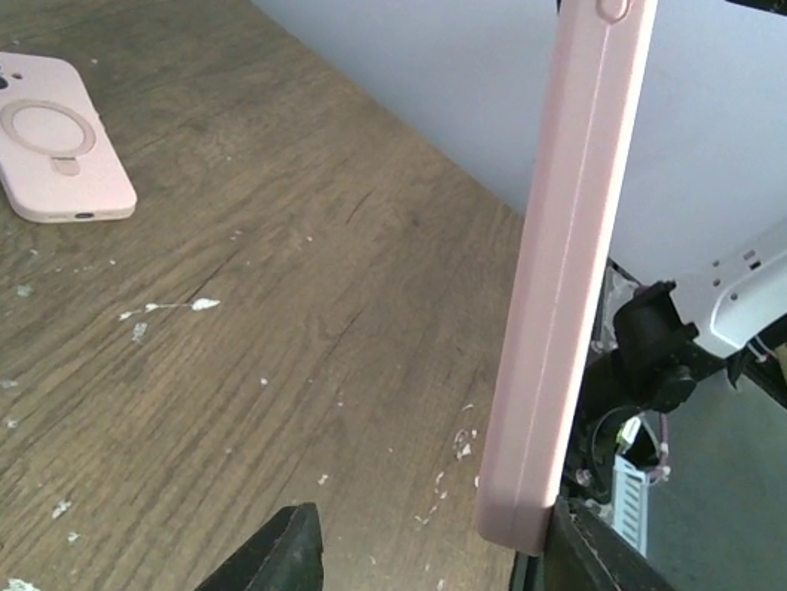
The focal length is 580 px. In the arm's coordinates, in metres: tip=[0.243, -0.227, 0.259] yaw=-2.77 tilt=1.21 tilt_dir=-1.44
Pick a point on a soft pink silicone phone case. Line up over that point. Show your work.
Soft pink silicone phone case: at (60, 171)
Going straight down, the gripper lands at: (428, 537)
Error right in the picture: about -0.142 m
Error up in the picture: about 0.299 m
Picture right, in the arm's axes = (cos(yaw), sin(yaw)) = (cos(-2.77), sin(-2.77)) = (-0.932, -0.363)
Picture up, in the arm's axes = (-sin(yaw), cos(yaw)) = (0.363, -0.932)
Move = error right * picture right + error up * picture up = -0.142 * (-0.932, -0.363) + 0.299 * (0.363, -0.932) = (0.241, -0.227) m
Goal = tip + move = (0.243, -0.227) + (0.241, -0.227) = (0.484, -0.454) m
Length of the move = sqrt(0.241^2 + (-0.227)^2) = 0.331 m
Lined up before the move (within 0.02 m)? 0.331 >= 0.02, so no
